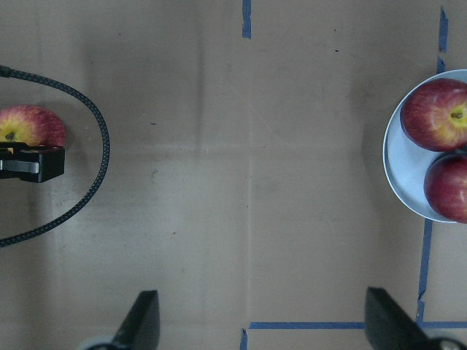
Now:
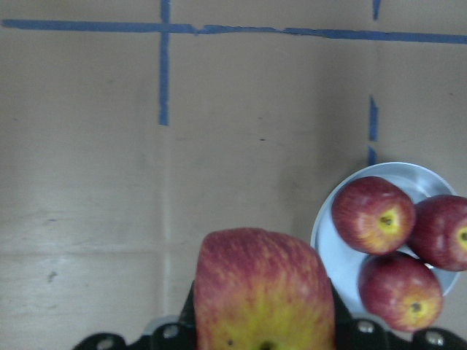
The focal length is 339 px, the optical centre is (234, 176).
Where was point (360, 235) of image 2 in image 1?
[430, 128]
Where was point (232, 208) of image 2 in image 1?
[308, 115]
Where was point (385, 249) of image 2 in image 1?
[455, 141]
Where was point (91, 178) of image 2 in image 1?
[186, 88]
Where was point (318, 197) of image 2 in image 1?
[388, 105]
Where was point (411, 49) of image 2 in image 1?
out of view
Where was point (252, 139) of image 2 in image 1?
[328, 51]
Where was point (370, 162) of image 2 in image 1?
[440, 71]
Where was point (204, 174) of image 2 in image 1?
[284, 84]
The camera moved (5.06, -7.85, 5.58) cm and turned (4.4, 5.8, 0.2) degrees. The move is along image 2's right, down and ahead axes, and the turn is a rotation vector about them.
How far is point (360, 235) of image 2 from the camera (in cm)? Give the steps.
Match in image 1: (430, 128)
Lens distortion: small
With the camera's turn undone = (430, 128) rotated by (-4.4, -5.8, -0.2) degrees = (385, 155)
Shift in y = 155 - 235 = -80 px
Pixels from centre = 155 - 176 = -21 px
Depth = (focal length * move down - pixels from centre * move ahead) / shift = (339 * (-7.85) - (-21) * 5.58) / (-80) = (-2661.15 - (-117.18)) / (-80) = -2543.97 / (-80) = 31.8 cm
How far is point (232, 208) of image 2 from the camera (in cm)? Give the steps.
Match in image 1: (308, 115)
Lens distortion: small
With the camera's turn undone = (308, 115) rotated by (-4.4, -5.8, -0.2) degrees = (272, 142)
Shift in y = 142 - 208 = -66 px
Pixels from centre = 142 - 176 = -34 px
Depth = (focal length * move down - pixels from centre * move ahead) / shift = (339 * (-7.85) - (-34) * 5.58) / (-66) = (-2661.15 - (-189.72)) / (-66) = -2471.43 / (-66) = 37.4 cm
